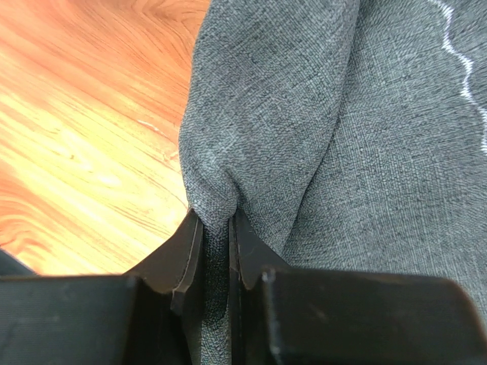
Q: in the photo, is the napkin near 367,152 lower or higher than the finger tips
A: The napkin near 367,152 is higher in the photo.
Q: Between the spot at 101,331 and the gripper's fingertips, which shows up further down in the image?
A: The spot at 101,331 is further down in the image.
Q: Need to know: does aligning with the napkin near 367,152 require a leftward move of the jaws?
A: No
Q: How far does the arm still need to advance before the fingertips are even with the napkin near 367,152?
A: Estimated 15 millimetres.
